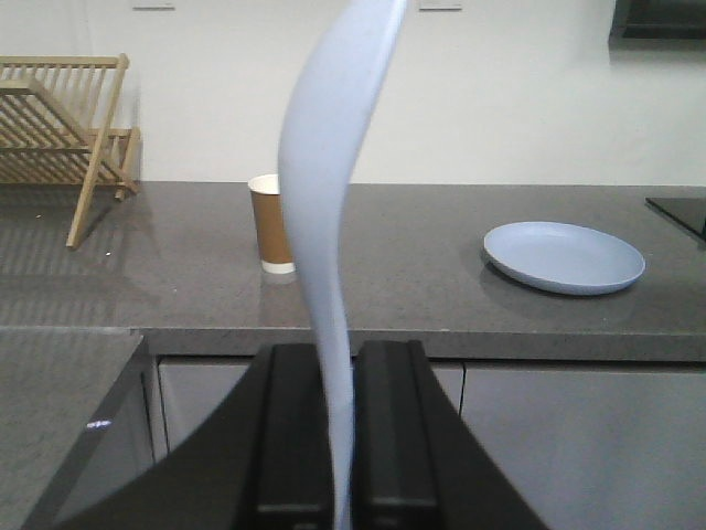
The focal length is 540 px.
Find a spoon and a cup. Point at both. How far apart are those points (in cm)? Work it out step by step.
Spoon: pixel (322, 221), depth ≈ 9.6 cm
Cup: pixel (269, 221), depth ≈ 76.5 cm
Gap in the image plane ≈ 9.8 cm
Depth gap = 76.5 − 9.6 = 66.9 cm
Straight-line distance = √(gap in the image plane² + depth gap²) = √(9.8² + 66.9²) = 67.6 cm
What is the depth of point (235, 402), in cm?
9.2
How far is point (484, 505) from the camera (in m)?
0.07
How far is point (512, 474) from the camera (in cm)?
76.3
